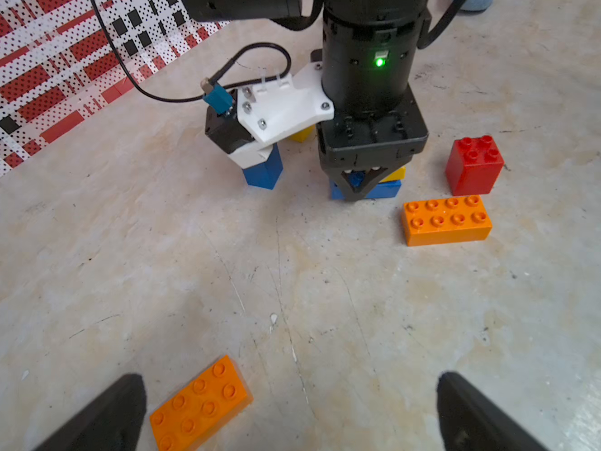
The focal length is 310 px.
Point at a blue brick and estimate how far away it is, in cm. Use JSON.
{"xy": [262, 175], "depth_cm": 32.1}
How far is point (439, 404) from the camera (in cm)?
9.5
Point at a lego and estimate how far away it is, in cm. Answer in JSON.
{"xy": [193, 414], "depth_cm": 20.4}
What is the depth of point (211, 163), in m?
0.375
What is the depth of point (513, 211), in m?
0.267
